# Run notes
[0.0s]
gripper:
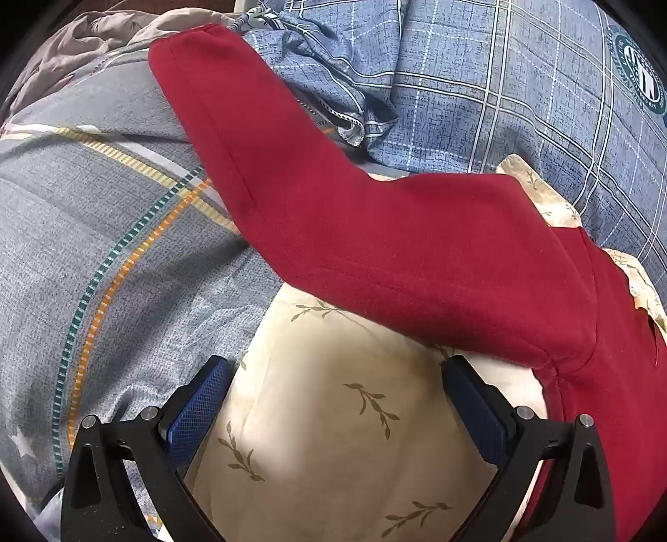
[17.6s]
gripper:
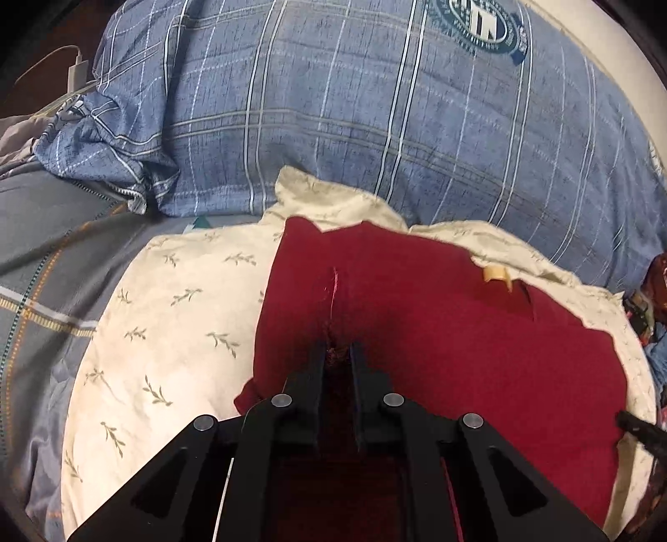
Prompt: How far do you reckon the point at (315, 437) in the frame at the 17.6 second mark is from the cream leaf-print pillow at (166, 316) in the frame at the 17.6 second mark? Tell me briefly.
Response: Just about 6.3 in.

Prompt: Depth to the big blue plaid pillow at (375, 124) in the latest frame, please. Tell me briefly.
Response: Roughly 9.9 in.

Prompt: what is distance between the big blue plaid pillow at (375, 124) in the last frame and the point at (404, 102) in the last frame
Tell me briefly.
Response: Roughly 1.9 in in a straight line.

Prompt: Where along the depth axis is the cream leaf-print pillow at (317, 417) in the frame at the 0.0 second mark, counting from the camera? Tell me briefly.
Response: Looks like 3.4 in.

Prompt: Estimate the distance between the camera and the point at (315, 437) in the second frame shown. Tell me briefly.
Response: Approximately 2.7 in.

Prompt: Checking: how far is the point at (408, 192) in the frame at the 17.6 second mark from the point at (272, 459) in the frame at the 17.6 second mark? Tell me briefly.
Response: The distance is about 11.9 in.

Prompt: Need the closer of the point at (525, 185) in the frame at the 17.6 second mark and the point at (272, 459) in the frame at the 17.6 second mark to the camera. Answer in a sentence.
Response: That's the point at (272, 459) in the frame at the 17.6 second mark.

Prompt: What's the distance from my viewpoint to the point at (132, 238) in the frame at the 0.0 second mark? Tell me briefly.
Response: That's 3.7 in.

